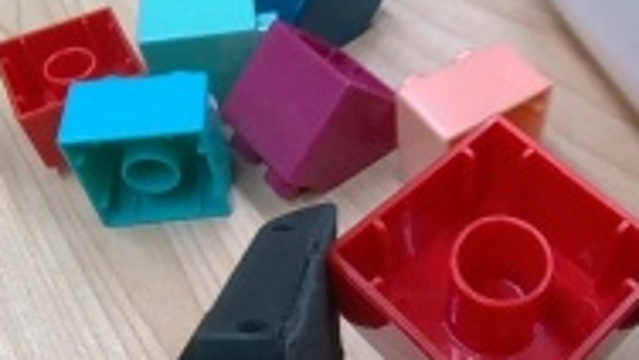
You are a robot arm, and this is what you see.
Question: Which lies at the greater depth: the spot at x=76, y=334 or the spot at x=497, y=198?
Answer: spot at x=76, y=334

Question: Say the depth of the spot at x=147, y=140. Give it in centimeters. Leave out the unit.
Answer: 17.5

Question: please estimate depth for the spot at x=171, y=79
Give it in centimeters. Leave out the unit.
Answer: 17.8

Question: If I'm looking through this camera, how far away is the spot at x=518, y=208? Give it in centimeters. Leave out the unit.
Answer: 10.8

Question: At what distance from the camera does the spot at x=518, y=168 appear? Give it in centimeters. Leave out the unit.
Answer: 10.2

